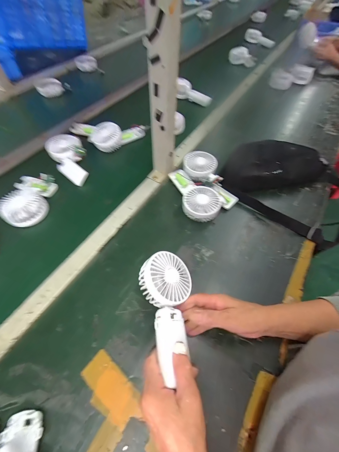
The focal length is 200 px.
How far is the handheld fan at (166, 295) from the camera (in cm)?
29.6
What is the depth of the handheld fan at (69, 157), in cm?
56.1
